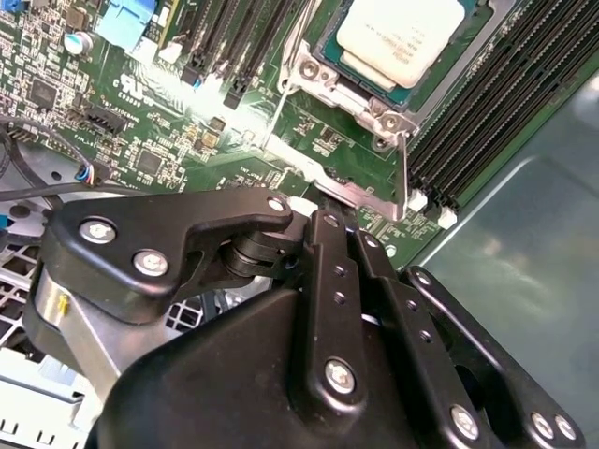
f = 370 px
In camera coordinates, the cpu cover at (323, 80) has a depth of 17cm.
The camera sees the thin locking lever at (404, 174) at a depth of 19cm.
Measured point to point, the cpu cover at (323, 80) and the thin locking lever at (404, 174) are 6cm apart.
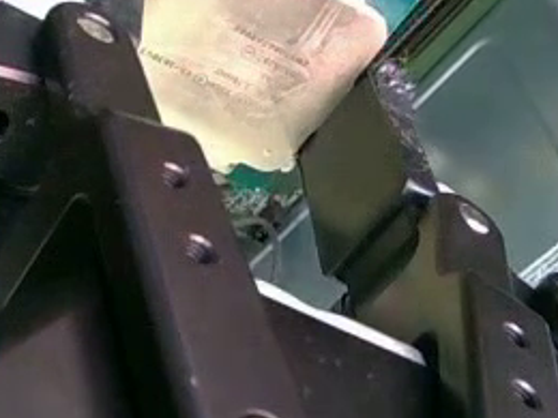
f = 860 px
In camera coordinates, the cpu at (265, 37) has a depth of 14cm.
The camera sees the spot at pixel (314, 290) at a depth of 32cm.
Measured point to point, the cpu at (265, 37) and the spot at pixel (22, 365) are 9cm apart.
